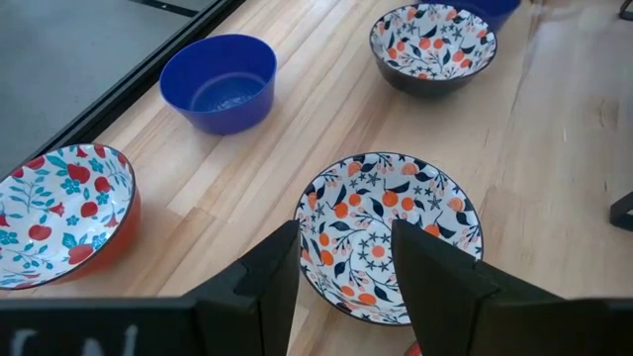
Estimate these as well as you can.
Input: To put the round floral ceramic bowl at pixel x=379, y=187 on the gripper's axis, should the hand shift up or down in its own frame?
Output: Down.
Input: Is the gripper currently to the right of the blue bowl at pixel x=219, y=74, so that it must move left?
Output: Yes.
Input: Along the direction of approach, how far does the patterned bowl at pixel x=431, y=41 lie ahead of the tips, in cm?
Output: 28.9 centimetres.
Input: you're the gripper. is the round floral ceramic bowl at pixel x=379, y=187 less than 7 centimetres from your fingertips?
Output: No.
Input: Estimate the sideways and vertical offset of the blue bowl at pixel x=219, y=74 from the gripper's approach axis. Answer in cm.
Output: 12.8 centimetres left, 4.5 centimetres up.
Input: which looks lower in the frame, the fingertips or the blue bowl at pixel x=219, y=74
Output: The fingertips.
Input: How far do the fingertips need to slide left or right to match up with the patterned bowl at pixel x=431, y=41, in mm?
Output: 114 millimetres right.
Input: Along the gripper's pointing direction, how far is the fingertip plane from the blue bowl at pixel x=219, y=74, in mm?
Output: 296 millimetres.
